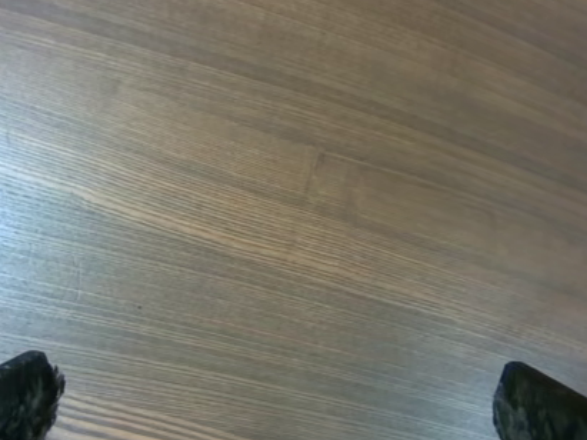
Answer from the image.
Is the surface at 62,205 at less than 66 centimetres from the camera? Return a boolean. true
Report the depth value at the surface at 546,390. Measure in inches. around 3.2 inches
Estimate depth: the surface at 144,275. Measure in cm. around 32.5 centimetres
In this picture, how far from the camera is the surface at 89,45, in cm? around 34.7 centimetres
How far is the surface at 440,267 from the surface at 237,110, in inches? around 8.3 inches
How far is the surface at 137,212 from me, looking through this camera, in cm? around 33.2 centimetres
